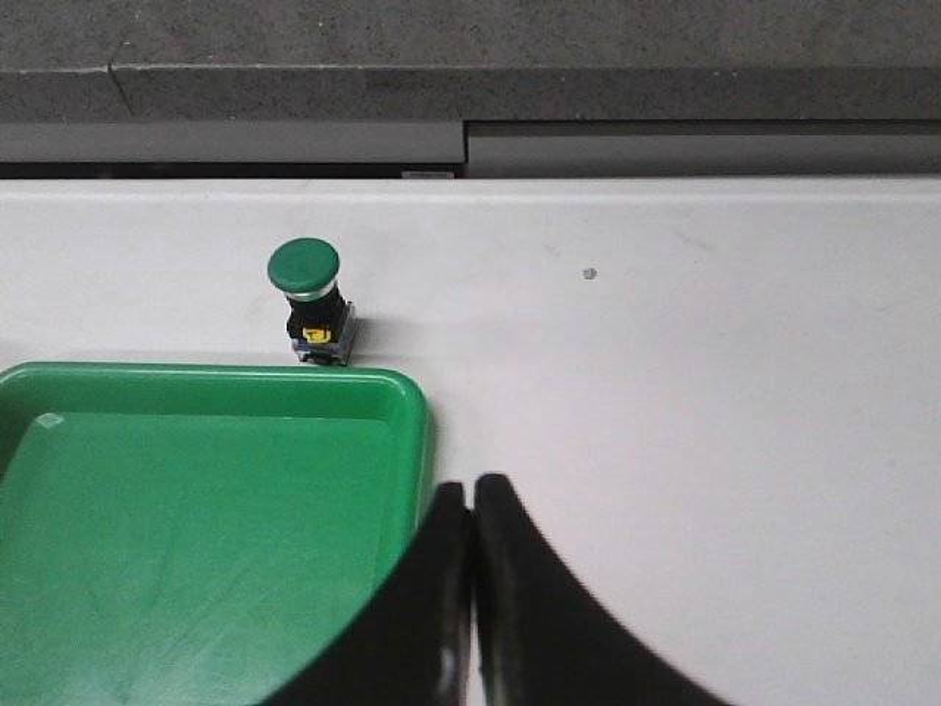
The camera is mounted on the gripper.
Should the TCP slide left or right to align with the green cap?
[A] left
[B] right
A
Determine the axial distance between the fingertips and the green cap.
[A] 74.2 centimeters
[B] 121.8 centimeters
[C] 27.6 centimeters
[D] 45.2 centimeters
C
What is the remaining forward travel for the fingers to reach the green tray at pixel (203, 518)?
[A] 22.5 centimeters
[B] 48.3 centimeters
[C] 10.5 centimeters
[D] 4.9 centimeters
A
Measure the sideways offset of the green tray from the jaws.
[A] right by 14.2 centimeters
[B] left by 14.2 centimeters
B
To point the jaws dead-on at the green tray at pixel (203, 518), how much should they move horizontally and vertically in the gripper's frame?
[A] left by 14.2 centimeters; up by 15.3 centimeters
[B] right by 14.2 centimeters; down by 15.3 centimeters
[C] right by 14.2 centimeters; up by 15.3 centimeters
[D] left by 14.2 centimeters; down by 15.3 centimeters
D
